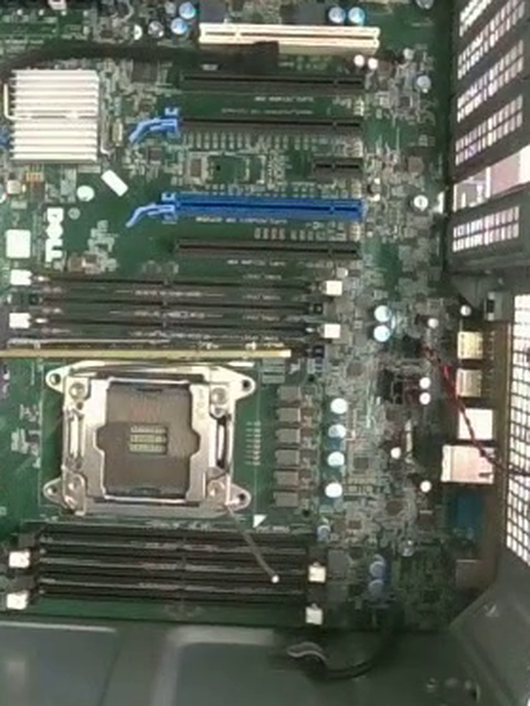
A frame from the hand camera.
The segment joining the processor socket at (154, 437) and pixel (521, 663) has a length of 0.186 m.
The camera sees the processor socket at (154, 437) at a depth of 0.370 m.
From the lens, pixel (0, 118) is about 0.358 m away.
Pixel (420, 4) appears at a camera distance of 0.364 m.
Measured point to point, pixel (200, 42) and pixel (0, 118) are 0.106 m apart.
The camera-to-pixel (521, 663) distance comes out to 0.273 m.
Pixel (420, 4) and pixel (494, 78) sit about 0.085 m from each other.
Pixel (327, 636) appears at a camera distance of 0.376 m.
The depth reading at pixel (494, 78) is 0.306 m.
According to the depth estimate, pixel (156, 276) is 0.367 m from the camera.
